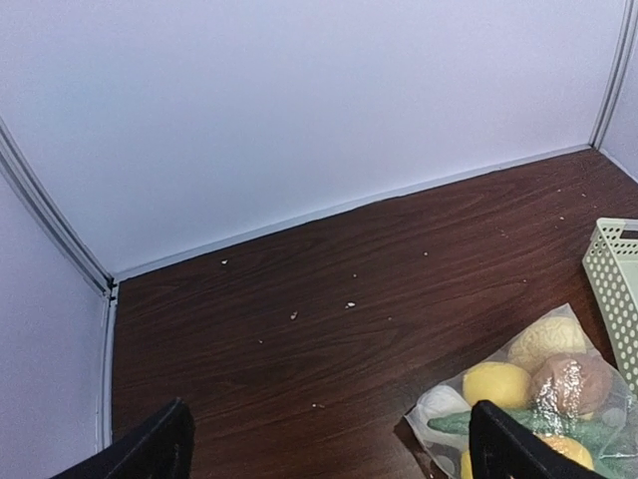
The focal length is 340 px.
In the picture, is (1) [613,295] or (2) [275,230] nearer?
(1) [613,295]

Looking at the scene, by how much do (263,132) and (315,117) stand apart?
78 millimetres

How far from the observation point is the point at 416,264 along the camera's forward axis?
0.470 meters

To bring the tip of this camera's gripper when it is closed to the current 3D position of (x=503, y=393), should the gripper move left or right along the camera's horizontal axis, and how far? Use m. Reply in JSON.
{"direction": "right", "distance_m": 0.166}

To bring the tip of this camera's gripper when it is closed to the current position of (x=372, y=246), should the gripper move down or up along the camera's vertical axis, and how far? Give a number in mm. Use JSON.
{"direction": "up", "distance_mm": 57}

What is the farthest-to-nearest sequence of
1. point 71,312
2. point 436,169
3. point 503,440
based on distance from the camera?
point 436,169 → point 71,312 → point 503,440

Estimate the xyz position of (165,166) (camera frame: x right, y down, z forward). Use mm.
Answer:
(-236, -122, 441)

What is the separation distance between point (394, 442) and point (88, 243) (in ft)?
1.818

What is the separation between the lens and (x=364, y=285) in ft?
1.496

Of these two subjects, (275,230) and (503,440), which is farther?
(275,230)

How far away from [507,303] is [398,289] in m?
0.155

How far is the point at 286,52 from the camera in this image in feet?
1.261

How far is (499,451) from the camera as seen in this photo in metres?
0.072

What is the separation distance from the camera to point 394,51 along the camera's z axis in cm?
41.9

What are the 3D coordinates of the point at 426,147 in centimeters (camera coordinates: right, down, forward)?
(17.3, -18.0, 55.3)

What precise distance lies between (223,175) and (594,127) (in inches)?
34.86

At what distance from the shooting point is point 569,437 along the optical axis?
0.205 metres

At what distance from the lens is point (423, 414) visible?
28.4cm

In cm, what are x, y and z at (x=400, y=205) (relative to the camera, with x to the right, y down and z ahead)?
(12.4, -7.6, 56.0)

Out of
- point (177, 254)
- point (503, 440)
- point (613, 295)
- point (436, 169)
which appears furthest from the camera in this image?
point (436, 169)

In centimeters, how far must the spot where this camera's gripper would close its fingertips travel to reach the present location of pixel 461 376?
27.5

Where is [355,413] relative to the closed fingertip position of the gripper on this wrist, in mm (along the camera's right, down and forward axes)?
(30, 128, 248)

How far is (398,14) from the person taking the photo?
0.380 metres

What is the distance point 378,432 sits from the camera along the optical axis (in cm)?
32.3

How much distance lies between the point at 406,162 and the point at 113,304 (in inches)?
22.11

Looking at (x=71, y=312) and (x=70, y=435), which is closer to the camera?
(x=70, y=435)

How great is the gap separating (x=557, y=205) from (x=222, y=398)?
2.079 ft
